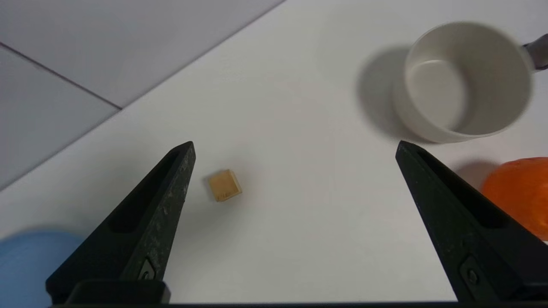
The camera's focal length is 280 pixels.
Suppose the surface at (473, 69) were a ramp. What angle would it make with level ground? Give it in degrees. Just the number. 84
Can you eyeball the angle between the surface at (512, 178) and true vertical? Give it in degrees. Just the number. 15
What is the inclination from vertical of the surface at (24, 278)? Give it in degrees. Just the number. 85
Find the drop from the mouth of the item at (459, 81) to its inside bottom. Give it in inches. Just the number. 2
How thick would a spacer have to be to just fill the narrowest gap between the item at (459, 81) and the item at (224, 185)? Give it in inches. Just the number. 7
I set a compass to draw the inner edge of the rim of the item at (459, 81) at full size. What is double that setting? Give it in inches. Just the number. 4
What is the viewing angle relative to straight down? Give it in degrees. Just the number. 12
